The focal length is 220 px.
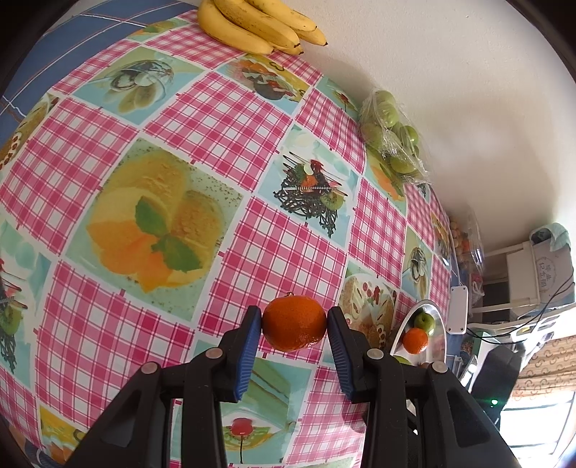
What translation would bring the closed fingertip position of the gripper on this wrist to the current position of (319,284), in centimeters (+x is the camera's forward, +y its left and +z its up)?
(8.8, -2.7, 0.4)

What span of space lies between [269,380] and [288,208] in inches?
6.35

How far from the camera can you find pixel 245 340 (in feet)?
0.28

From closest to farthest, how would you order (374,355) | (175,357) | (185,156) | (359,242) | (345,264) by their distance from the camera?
(374,355) < (175,357) < (185,156) < (345,264) < (359,242)

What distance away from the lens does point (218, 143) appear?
18.2cm

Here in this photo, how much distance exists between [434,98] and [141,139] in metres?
0.49

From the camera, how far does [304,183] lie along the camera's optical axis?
23.2cm

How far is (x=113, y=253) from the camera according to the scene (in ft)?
0.40

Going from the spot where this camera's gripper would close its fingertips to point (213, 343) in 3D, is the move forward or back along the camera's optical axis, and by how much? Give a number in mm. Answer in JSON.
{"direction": "forward", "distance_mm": 21}

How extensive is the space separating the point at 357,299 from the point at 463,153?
1.498 feet

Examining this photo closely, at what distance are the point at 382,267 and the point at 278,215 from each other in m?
0.17

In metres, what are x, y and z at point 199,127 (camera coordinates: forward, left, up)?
(0.172, 0.088, 0.120)

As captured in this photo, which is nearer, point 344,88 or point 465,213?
point 344,88

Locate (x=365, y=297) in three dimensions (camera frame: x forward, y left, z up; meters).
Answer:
(0.253, -0.088, -0.052)

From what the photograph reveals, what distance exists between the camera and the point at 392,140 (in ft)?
0.94

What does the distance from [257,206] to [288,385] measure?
0.17m

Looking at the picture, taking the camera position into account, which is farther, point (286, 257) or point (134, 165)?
point (286, 257)

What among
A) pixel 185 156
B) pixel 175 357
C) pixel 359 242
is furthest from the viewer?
pixel 359 242

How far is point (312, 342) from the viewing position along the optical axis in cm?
11.6

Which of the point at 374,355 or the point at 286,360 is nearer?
the point at 374,355

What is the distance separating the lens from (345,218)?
25.9 cm

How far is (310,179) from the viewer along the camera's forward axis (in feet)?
0.78

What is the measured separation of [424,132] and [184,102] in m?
0.46

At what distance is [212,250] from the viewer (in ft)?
0.55

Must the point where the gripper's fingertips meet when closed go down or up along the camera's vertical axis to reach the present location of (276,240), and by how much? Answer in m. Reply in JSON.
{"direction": "up", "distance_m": 0.047}

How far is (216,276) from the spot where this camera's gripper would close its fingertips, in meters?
0.07

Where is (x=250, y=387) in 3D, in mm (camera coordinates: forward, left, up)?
(159, 35, -112)
